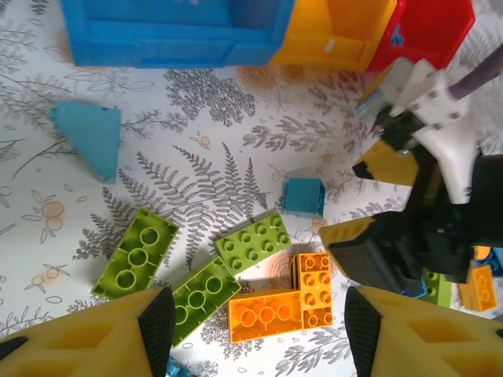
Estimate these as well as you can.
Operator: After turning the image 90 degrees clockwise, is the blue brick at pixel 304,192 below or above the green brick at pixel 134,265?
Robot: below
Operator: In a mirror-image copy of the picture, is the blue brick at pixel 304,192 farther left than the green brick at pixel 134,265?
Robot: yes
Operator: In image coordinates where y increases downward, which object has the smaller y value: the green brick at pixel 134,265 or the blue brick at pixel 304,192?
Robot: the blue brick
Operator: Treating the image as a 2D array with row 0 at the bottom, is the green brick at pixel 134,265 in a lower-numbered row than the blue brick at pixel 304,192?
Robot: yes
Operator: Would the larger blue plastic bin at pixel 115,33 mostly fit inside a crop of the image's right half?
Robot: no
